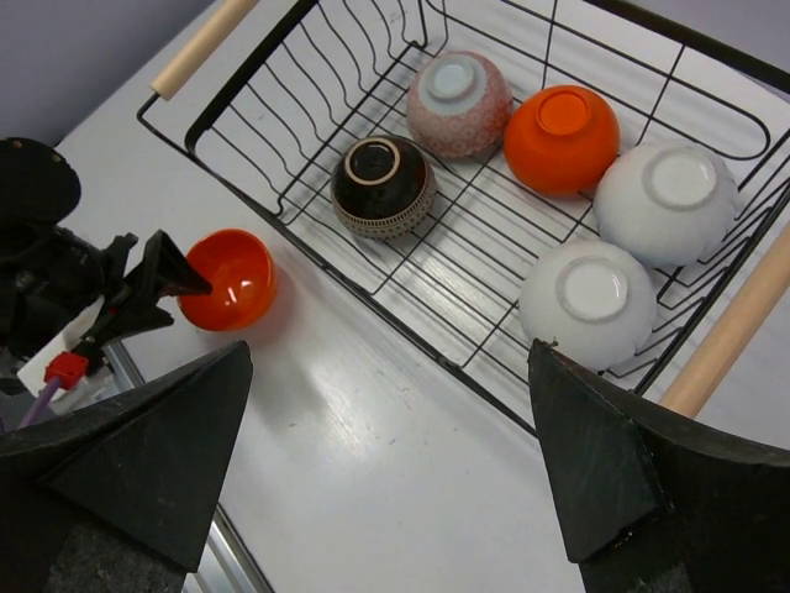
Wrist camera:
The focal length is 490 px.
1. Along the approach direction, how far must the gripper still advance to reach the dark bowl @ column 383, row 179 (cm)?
29.4 centimetres.
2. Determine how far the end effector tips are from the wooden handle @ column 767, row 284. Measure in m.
0.233 metres.
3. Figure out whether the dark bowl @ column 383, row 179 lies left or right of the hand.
Left.
